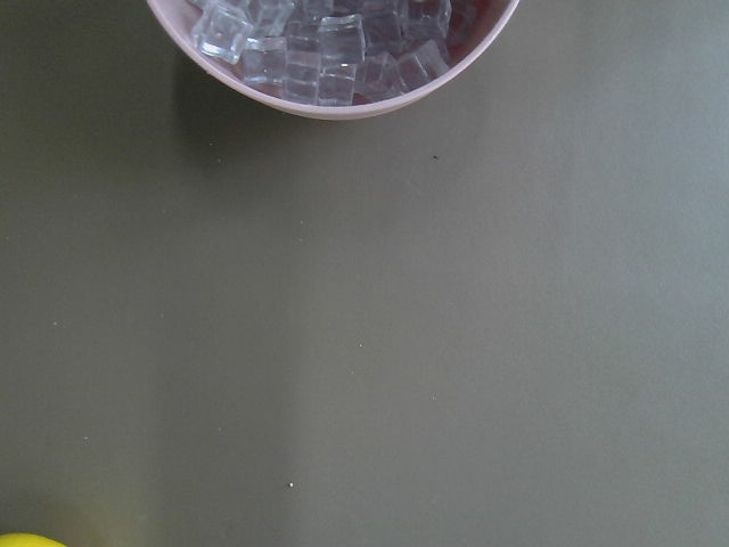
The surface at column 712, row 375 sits 13.8 in from the camera.
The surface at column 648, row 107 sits 13.7 in from the camera.
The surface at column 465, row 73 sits 13.7 in from the camera.
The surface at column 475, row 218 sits 13.7 in from the camera.
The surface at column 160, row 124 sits 13.5 in from the camera.
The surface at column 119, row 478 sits 13.6 in from the camera.
